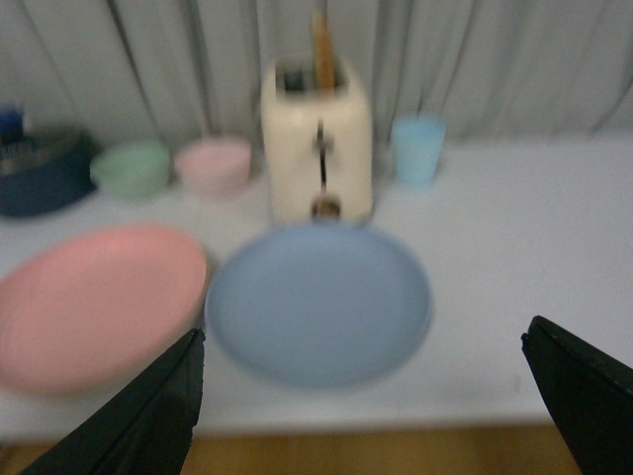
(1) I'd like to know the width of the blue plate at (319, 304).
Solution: Around 22 cm, I'd say.
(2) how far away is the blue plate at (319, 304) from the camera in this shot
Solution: About 42 cm.
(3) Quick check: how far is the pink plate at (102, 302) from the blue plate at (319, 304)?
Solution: About 24 cm, straight-line.
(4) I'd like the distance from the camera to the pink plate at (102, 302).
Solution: Estimated at 44 cm.
